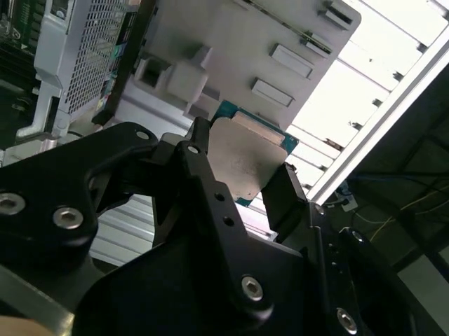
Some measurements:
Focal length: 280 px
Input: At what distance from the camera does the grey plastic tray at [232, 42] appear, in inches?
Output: 13.3 in
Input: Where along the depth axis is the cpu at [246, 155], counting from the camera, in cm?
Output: 14.4 cm
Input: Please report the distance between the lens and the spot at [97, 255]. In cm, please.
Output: 53.9 cm
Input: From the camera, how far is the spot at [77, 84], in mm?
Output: 249 mm
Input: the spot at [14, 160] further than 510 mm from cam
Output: no
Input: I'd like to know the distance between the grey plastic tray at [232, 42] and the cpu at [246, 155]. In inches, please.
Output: 9.6 in
